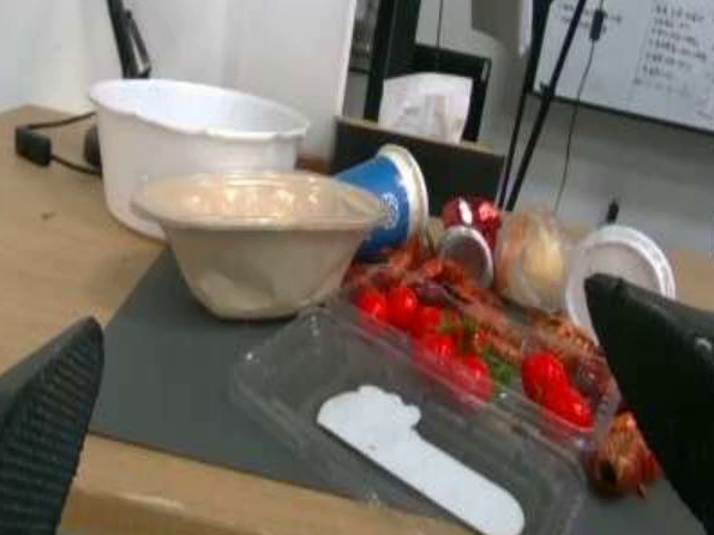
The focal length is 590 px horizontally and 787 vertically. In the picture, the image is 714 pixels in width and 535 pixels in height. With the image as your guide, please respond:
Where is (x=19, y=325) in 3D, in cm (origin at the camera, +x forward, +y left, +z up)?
(36.3, 22.2, -2.9)

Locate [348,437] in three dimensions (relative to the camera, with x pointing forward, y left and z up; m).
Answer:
(0.340, 0.005, -0.074)

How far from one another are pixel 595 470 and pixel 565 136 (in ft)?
9.357

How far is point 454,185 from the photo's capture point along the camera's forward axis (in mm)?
784

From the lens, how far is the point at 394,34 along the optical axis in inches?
41.94

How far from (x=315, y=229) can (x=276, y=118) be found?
28.4 centimetres

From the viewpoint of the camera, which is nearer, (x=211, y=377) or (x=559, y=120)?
(x=211, y=377)

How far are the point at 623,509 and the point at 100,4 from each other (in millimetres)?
811

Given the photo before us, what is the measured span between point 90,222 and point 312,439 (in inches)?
13.05

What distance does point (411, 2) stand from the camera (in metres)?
1.059

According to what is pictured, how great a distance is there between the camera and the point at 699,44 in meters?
2.657

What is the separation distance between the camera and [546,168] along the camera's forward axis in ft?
9.977

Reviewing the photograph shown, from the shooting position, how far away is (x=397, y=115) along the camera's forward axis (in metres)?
0.813

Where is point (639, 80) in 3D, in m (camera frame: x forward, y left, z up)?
(2.681, -1.223, 0.609)

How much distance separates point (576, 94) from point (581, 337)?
7.945ft

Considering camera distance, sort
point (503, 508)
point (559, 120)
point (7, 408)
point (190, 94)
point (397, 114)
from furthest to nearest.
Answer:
point (559, 120)
point (397, 114)
point (190, 94)
point (503, 508)
point (7, 408)

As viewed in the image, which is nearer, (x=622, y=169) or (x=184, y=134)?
(x=184, y=134)

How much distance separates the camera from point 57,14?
0.825 m

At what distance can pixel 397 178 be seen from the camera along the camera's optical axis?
0.579 metres

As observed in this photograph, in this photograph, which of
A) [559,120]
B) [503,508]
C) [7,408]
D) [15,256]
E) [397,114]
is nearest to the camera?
[7,408]

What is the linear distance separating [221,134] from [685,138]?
308.0 centimetres

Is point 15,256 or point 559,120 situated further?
point 559,120

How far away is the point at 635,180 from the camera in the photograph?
3.078 m
